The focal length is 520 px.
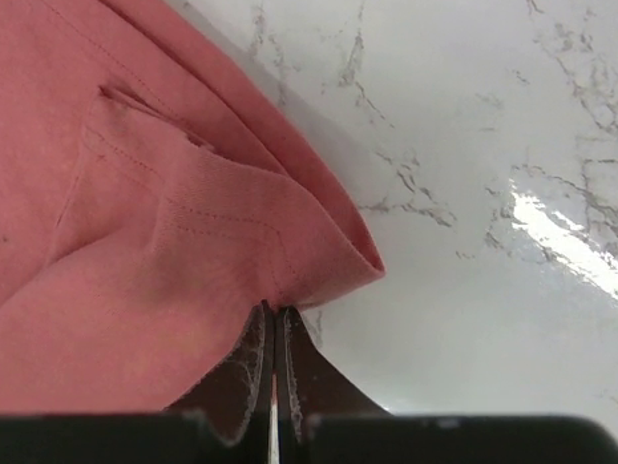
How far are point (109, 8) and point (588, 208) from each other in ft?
0.540

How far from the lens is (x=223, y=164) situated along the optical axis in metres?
0.159

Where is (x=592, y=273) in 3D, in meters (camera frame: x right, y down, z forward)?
(0.081, 0.012, 0.151)

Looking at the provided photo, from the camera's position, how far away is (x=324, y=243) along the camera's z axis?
15.5cm

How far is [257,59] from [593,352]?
0.450 feet

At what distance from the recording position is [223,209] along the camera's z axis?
0.163m

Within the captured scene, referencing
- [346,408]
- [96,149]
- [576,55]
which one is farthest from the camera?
[96,149]

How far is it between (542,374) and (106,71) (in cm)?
17.3

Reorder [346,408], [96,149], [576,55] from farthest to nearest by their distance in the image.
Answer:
[96,149]
[576,55]
[346,408]

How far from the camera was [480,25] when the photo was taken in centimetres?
15.5

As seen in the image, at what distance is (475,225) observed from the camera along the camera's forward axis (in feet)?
0.521

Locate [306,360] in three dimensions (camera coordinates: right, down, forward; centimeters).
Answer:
(-0.1, 2.5, 10.1)

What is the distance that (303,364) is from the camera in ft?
0.323

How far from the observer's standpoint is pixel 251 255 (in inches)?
6.57

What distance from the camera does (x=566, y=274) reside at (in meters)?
0.153

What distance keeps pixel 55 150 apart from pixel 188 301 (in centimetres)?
7.7

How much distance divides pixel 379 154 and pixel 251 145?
0.040 meters

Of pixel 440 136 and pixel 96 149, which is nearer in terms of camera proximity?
pixel 440 136

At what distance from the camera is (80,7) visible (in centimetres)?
17.8

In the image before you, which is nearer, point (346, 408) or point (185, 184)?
point (346, 408)

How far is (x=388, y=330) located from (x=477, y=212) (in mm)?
46

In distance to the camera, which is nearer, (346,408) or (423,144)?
(346,408)

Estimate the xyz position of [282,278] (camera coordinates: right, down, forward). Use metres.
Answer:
(-0.008, 0.015, 0.162)
